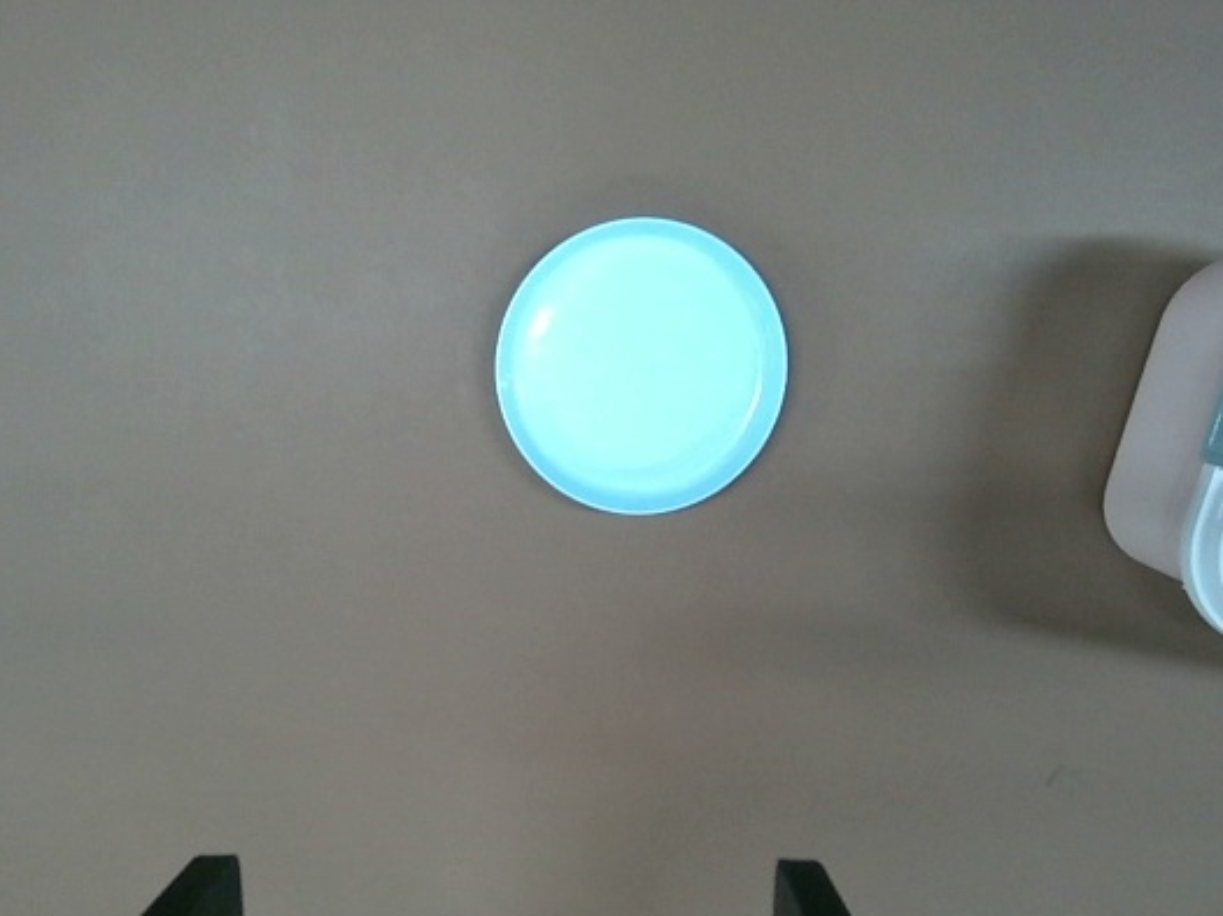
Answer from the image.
The span of the light blue plate from edge to edge is nineteen centimetres.
